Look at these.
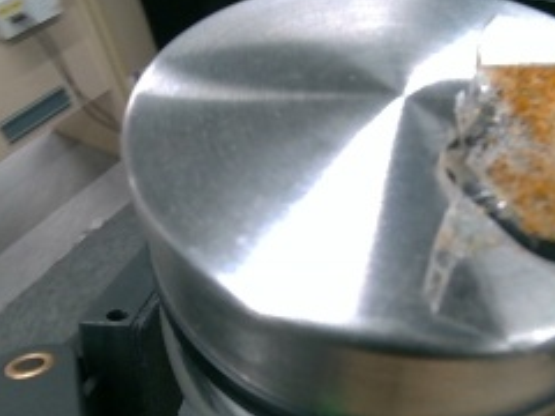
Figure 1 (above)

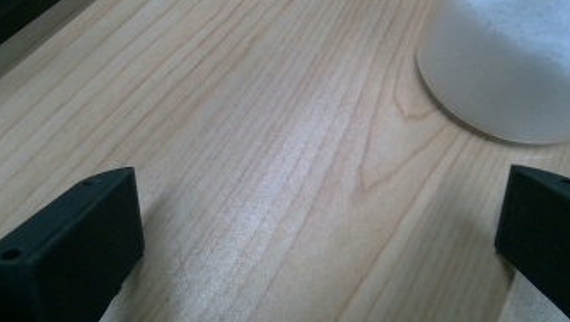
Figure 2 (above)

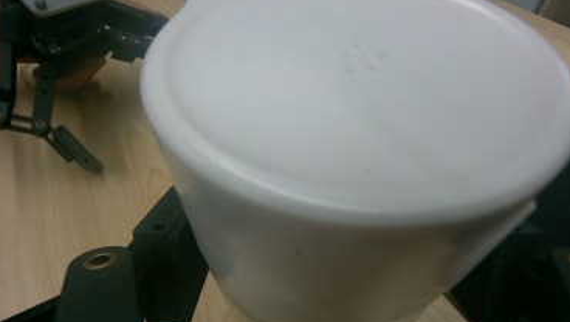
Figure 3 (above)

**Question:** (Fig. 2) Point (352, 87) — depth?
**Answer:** Point (352, 87) is at a depth of 0.11m.

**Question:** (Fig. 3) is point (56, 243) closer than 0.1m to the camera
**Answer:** No

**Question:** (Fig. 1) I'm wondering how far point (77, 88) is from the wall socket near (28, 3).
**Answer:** distance from the wall socket near (28, 3) to point (77, 88) is roughly 0.28m

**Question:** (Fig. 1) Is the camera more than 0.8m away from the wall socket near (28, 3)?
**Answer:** Yes

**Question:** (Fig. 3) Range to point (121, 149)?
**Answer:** In camera coordinates, point (121, 149) has a depth of 0.27m.

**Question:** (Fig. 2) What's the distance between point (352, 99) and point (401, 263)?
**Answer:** A straight line from point (352, 99) to point (401, 263) would be 0.05m long.

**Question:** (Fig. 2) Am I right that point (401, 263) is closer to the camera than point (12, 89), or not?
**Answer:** Yes

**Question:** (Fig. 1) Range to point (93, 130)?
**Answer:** Point (93, 130) sits 1.80m from the camera.

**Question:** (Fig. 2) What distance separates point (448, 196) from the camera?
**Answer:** Seen from the camera, point (448, 196) lies at a depth of 0.10m.

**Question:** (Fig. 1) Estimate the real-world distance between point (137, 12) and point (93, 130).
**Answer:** The segment joining point (137, 12) and point (93, 130) has a length of 0.43m.

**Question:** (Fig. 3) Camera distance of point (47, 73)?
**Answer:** The distance from the camera to point (47, 73) is 0.24m.

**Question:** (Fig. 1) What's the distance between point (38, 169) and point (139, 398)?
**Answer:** The distance of point (38, 169) from point (139, 398) is about 1.98m.

